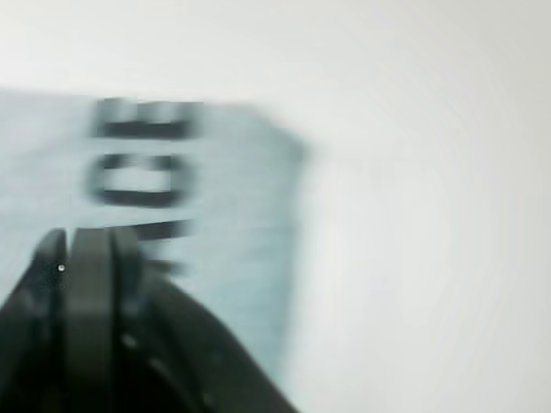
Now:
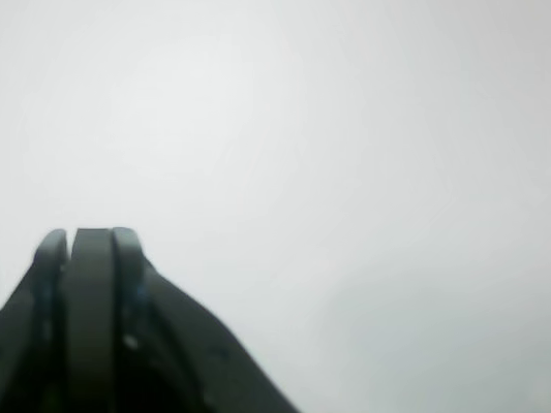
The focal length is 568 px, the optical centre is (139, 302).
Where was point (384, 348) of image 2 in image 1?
out of view
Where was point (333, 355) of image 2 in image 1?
out of view
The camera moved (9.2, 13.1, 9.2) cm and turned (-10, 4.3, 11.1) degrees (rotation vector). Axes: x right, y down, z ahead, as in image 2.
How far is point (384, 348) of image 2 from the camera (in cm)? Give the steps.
Same point in image 1: out of view, so can't triangulate
Estimated depth ≈ 17.4 cm
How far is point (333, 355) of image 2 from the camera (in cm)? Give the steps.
Same point in image 1: out of view, so can't triangulate
Estimated depth ≈ 17.5 cm
